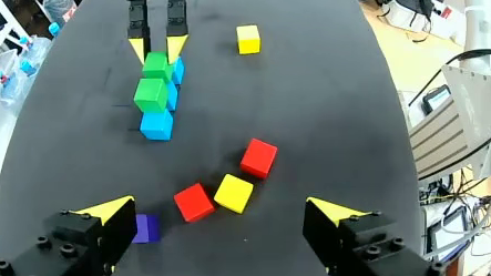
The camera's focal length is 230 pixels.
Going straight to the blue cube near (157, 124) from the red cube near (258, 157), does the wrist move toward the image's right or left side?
left
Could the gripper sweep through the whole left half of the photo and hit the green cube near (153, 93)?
yes
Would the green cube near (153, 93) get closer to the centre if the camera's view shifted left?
yes
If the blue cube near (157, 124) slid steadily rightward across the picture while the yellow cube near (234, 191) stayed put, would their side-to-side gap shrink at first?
yes
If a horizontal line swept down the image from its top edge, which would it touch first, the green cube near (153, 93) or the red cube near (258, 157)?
the green cube
